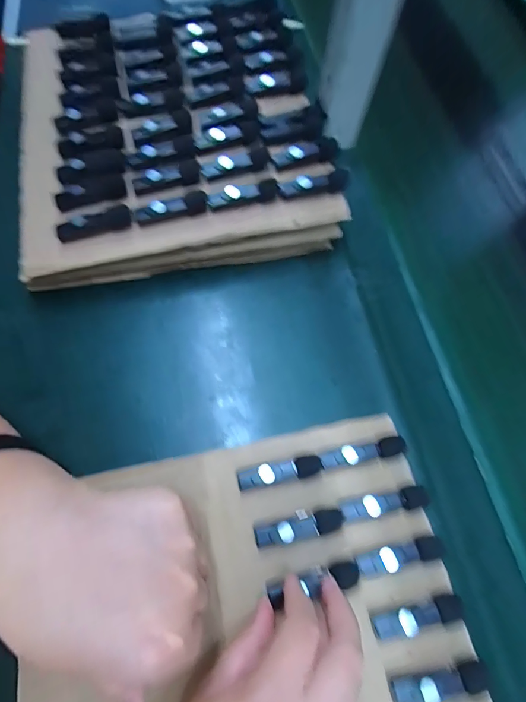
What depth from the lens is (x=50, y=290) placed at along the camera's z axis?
34.8 cm

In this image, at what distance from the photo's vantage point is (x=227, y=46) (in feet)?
1.30

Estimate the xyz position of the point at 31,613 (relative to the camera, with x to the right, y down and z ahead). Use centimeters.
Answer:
(-10.0, 11.3, 15.6)

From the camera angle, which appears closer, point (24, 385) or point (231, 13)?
point (24, 385)

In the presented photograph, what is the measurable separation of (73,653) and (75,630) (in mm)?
11

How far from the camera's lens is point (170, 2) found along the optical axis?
1.686ft

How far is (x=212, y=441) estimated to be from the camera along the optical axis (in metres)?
0.30

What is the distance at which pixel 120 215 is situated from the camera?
1.044 feet

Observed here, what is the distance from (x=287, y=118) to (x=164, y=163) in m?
0.13

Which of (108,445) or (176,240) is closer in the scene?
(108,445)

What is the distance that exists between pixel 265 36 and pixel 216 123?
146mm

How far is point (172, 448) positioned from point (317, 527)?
12.6cm

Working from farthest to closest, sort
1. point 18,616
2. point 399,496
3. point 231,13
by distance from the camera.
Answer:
point 231,13, point 399,496, point 18,616

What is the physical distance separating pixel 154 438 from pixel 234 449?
6.6 cm

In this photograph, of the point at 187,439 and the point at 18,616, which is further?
the point at 187,439

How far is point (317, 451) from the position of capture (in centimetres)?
28.8

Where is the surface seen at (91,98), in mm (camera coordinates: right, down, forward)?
(-170, -250, 359)

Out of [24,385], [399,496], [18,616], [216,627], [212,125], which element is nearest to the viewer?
[18,616]

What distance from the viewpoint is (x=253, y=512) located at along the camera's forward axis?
27.8cm

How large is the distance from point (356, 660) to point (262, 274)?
0.30m

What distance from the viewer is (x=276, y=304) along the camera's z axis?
13.66 inches

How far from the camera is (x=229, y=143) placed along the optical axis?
351mm

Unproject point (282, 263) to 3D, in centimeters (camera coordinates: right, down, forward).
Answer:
(1.9, -8.8, 36.3)
